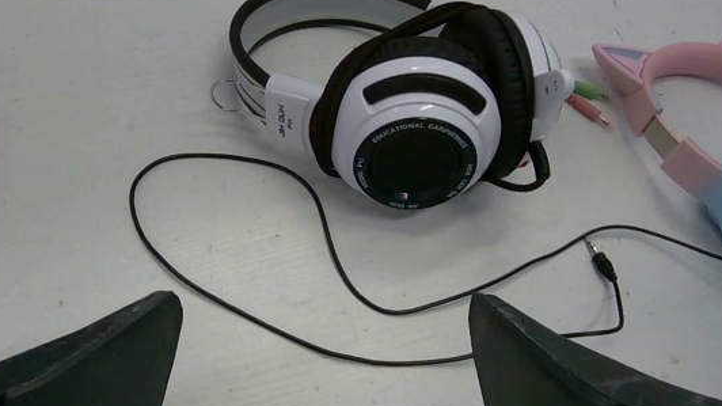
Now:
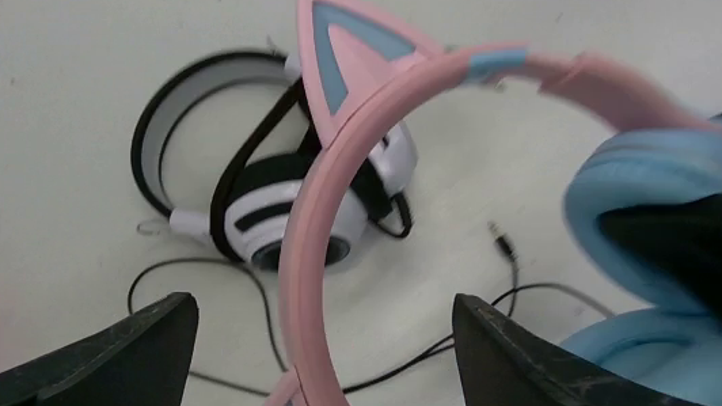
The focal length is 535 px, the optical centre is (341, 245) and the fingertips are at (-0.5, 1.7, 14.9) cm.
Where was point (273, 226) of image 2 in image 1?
[417, 101]
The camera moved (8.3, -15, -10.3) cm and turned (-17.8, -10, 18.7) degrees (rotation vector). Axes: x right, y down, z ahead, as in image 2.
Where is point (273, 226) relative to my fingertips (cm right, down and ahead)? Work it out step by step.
In image 1: (417, 101)
Lens distortion: small
With the camera's turn undone = (417, 101) rotated by (17.8, 10, -18.7) degrees = (443, -146)
Shift in y = -146 - 226 = -372 px
Pixels from centre = -146 - 245 = -391 px
Depth = (focal length * move down - pixels from centre * move ahead) / shift = (535 * (-15) - (-391) * (-10.3)) / (-372) = (-8025 - 4027.3) / (-372) = -12052.3 / (-372) = 32.4 cm
Right of the camera = (x - centre x) * depth / focal length = (273 - 341) * 32.4 / 535 = -4.1 cm
Down from the camera = (y - centre y) * depth / focal length = (226 - 245) * 32.4 / 535 = -1.2 cm
From the fingertips = (right, down, depth) - fingertips = (-4.1, -1.2, 32.4) - (-0.5, 1.7, 14.9) = (-3.6, -2.9, 17.5) cm
Would closing now pinch that exact spot? no
